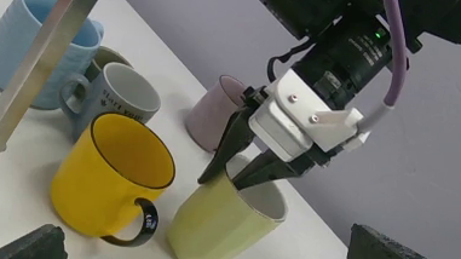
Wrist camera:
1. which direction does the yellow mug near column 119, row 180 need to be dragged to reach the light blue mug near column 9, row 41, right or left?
Left.
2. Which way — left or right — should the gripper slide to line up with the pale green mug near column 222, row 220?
Right.
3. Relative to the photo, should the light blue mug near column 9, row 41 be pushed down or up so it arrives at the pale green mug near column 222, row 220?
Down.
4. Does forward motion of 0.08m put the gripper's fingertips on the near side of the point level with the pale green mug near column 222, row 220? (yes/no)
Yes.
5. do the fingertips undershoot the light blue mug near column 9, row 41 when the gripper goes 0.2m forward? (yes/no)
Yes.
